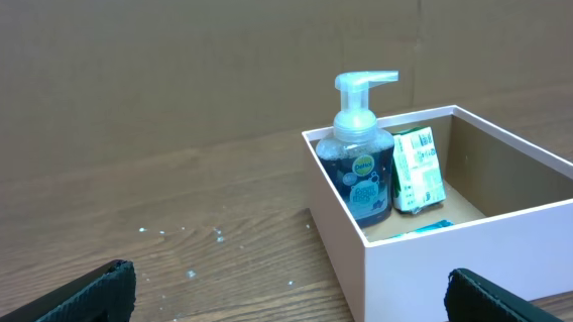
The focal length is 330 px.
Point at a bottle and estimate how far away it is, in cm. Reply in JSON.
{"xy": [355, 149], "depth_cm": 31.5}
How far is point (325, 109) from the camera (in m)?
0.631
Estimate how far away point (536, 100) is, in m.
0.620
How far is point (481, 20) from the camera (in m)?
0.609
